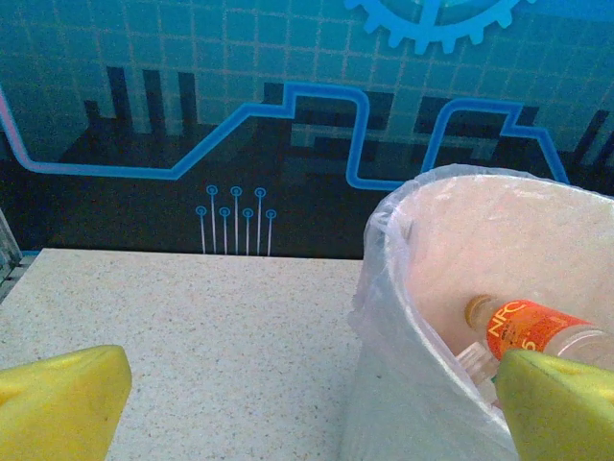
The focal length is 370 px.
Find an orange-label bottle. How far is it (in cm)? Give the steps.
Location: (523, 324)
Edges: (486, 334), (573, 316)
Size in the image = sqrt((573 - 486)^2 + (334 - 316)^2) = 89 px
Real size ≈ 6.8 cm
Distance = focal length * real size / size in the image = 370 * 6.8 / 89 = 28.3 cm
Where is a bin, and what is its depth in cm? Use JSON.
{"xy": [461, 232], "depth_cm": 33.6}
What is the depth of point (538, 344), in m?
0.250
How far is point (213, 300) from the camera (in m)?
0.559
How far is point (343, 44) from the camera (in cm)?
46.1
